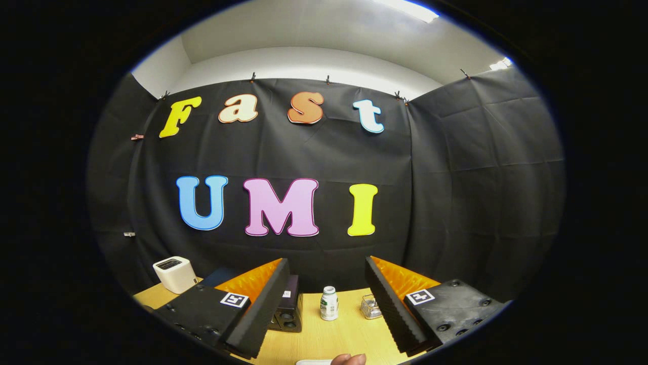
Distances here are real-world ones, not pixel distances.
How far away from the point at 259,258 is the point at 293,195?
40.8 cm

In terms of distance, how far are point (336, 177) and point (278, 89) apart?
73.2 centimetres

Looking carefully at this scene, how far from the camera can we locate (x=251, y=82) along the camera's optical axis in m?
0.800

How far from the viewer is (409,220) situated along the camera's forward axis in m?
0.916

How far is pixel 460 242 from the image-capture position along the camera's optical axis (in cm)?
62.6

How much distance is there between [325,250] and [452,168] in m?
0.868

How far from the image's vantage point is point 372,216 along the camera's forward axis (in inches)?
33.95

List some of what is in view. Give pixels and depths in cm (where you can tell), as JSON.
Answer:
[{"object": "white box", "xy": [175, 274]}, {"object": "white plate", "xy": [314, 362]}, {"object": "small wire basket", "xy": [371, 306]}, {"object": "white bottle", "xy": [329, 303], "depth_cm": 39.7}, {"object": "small black toaster oven", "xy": [289, 306], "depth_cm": 32.0}, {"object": "wooden table", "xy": [349, 334]}]

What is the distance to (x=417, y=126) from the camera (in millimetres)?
970

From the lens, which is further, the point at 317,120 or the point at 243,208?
the point at 317,120

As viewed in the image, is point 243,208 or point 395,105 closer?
point 243,208

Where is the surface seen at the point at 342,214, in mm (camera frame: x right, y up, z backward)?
(71, -147, -826)

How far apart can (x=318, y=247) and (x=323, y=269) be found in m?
0.145

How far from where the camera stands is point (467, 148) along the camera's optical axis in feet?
2.141

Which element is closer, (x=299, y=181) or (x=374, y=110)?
(x=299, y=181)

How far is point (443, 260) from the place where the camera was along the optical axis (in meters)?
0.681

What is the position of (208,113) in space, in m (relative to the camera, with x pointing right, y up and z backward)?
(-0.746, 0.536, -0.722)

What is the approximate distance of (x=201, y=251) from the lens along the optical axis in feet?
2.083
